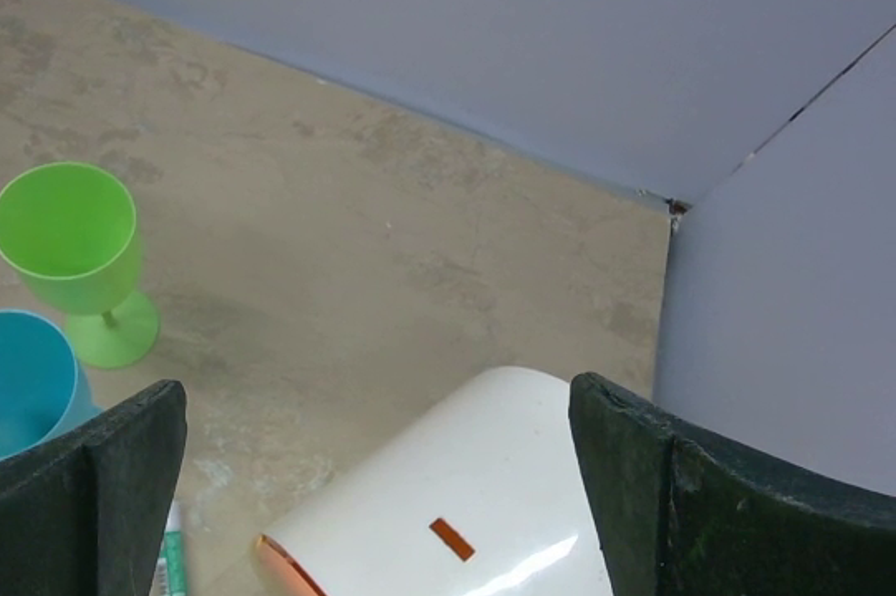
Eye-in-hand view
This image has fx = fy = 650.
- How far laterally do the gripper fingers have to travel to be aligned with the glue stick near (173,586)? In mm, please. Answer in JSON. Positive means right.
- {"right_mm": -142}
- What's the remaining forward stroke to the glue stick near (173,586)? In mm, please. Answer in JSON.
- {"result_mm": 54}
